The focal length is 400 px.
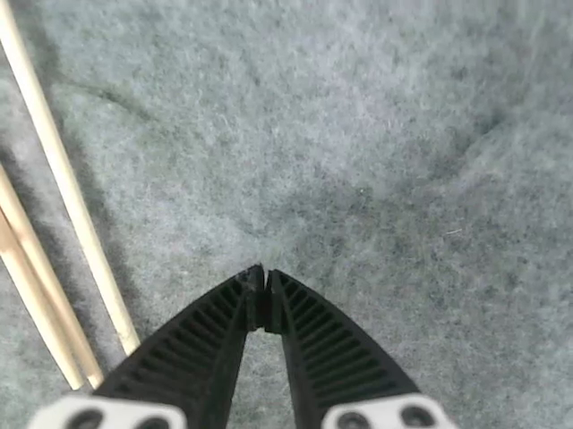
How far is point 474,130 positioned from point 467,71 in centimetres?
2.0

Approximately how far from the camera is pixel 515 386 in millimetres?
158

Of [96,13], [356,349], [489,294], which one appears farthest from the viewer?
[489,294]

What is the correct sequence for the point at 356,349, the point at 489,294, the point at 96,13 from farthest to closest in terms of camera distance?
the point at 489,294
the point at 96,13
the point at 356,349

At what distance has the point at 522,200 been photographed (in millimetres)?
147

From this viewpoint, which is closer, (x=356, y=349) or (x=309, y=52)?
(x=356, y=349)

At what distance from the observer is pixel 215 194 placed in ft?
0.464

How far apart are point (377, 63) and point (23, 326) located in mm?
156

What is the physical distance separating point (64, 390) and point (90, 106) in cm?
10.4

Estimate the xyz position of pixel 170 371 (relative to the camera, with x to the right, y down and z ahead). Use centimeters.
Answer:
(-2.6, 3.3, 8.6)

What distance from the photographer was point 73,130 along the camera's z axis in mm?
134

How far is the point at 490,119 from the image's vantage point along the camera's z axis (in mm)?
143

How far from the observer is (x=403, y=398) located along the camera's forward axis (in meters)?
0.078

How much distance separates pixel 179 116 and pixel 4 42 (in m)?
0.056

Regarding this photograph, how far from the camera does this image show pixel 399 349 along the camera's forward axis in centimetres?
15.4

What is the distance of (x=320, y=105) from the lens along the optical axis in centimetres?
13.9

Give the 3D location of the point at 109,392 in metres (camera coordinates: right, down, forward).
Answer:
(-0.036, 0.034, 0.078)

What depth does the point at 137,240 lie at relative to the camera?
0.143m

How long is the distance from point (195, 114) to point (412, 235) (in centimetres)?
8.7

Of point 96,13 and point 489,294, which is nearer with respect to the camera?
point 96,13

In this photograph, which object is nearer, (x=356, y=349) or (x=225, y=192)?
(x=356, y=349)

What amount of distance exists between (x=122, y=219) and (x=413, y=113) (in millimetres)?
108

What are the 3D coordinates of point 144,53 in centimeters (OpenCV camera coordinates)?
(-5.0, -5.3, 13.3)
